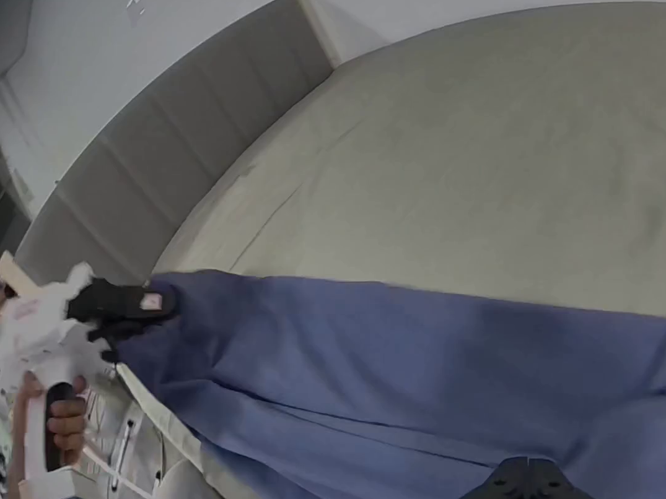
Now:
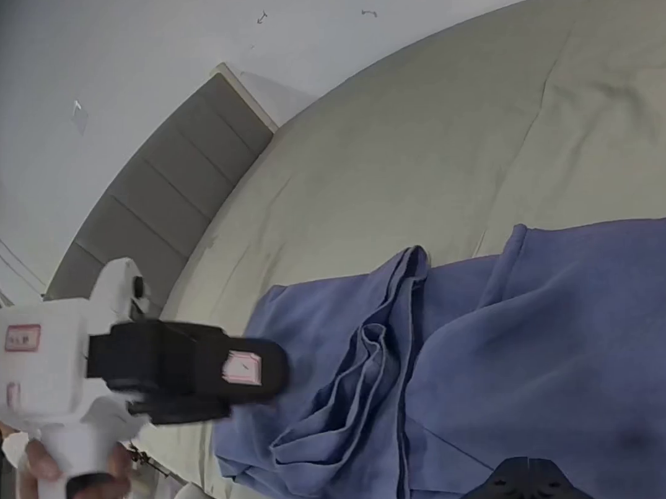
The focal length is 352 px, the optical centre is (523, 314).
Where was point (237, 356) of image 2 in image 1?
moved
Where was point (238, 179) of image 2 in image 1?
[288, 107]
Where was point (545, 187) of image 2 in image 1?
out of view
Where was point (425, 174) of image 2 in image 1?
[551, 175]
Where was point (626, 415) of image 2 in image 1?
out of view
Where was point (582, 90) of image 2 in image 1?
out of view
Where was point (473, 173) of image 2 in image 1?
[618, 196]
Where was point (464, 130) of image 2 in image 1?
[599, 136]
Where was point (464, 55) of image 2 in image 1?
[580, 43]
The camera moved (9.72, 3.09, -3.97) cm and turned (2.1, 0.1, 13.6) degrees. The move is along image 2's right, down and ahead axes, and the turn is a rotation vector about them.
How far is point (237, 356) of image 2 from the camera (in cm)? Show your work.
In image 1: it moved, so can't triangulate
Estimated depth ≈ 15.2 cm
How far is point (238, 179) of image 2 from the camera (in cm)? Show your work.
In image 1: (288, 107)
Lens distortion: too large to triangulate
Estimated depth ≈ 86.4 cm
